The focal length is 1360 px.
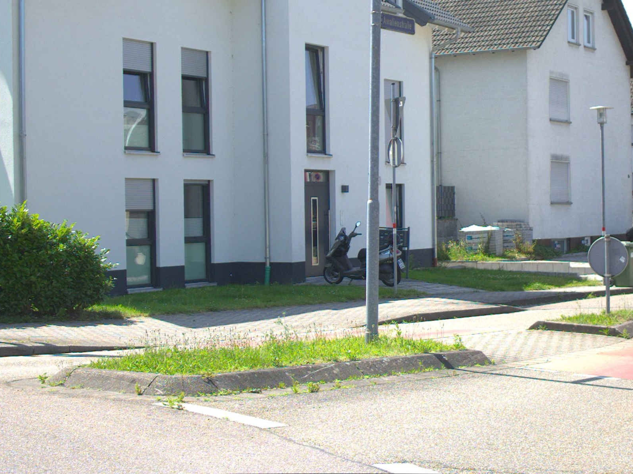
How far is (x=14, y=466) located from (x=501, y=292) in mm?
21287

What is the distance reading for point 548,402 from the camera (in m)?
11.8

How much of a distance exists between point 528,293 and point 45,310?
463 inches

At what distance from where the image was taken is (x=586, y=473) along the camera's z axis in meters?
8.32

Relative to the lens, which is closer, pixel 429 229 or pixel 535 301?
pixel 535 301

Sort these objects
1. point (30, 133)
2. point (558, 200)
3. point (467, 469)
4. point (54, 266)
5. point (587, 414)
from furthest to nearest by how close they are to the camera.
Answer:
1. point (558, 200)
2. point (30, 133)
3. point (54, 266)
4. point (587, 414)
5. point (467, 469)

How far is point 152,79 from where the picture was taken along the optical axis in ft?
92.1

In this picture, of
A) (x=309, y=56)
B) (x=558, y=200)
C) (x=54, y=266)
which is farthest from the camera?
(x=558, y=200)

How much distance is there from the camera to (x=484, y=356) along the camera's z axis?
48.6 ft

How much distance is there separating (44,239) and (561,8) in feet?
93.9

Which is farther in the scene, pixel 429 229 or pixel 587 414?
pixel 429 229

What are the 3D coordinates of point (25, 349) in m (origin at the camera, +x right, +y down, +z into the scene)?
(-3.60, 1.38, 16.79)

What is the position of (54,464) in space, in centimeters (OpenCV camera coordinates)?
(-157, 136, 815)

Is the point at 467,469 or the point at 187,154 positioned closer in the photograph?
the point at 467,469

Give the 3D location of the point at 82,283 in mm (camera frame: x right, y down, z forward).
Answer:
(-3584, 714, 20791)

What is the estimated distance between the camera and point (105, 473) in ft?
26.1

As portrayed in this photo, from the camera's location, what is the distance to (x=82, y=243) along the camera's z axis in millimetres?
20970

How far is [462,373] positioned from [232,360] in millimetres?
2577

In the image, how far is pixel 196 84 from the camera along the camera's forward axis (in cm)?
3079

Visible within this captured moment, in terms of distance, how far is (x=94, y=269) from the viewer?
20967 millimetres

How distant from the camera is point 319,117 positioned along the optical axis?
30.1 meters

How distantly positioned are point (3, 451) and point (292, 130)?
21479 millimetres

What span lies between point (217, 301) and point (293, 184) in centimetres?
640
